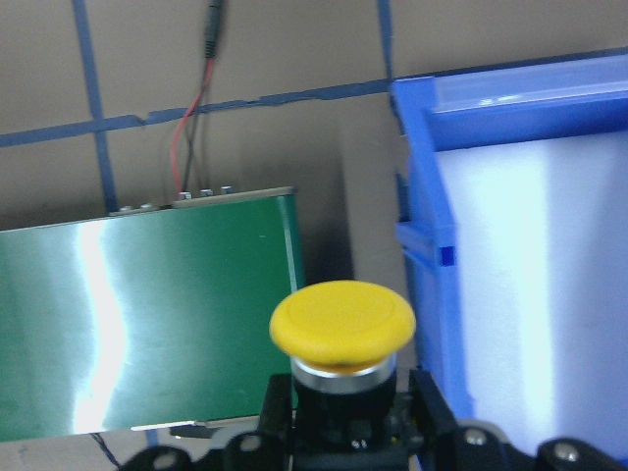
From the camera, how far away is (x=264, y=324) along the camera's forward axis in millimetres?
316

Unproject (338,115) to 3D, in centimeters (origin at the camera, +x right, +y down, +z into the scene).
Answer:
(1.8, -9.7, 36.7)

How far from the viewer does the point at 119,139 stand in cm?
37.1

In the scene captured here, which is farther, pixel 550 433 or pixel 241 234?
pixel 550 433

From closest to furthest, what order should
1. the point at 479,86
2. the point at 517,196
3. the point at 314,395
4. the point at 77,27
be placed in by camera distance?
the point at 314,395
the point at 479,86
the point at 517,196
the point at 77,27

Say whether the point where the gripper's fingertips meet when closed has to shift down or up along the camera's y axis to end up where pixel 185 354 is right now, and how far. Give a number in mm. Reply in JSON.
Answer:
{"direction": "down", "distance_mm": 25}

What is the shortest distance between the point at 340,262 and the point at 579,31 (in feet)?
0.86

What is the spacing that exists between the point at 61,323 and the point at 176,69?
210 mm

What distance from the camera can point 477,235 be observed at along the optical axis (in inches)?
13.48

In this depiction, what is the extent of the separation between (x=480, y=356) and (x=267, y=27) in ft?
1.00

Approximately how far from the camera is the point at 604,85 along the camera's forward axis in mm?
297

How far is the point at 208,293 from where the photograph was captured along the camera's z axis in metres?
0.31

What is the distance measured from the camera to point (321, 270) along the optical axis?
1.249ft

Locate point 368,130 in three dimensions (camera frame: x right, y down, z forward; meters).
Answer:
(0.042, -0.085, 0.368)

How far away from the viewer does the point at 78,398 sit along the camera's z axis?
12.67 inches

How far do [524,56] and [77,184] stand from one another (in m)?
0.38

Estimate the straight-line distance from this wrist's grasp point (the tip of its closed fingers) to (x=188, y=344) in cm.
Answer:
18.7

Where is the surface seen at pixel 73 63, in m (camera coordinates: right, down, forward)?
(-0.195, -0.138, 0.364)

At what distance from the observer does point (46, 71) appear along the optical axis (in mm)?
365

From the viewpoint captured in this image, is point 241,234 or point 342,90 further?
point 342,90

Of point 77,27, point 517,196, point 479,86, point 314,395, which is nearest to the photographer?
point 314,395

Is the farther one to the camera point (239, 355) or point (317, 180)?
point (317, 180)

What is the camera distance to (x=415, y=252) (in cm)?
30.4

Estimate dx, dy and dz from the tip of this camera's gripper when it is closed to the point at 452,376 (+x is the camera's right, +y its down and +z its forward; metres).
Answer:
(0.061, 0.018, 0.084)

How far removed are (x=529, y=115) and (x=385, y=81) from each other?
0.11m

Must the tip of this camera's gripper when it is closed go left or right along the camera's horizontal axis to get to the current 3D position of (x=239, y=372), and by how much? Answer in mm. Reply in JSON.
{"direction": "left", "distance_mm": 65}

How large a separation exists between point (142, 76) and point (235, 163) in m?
0.10
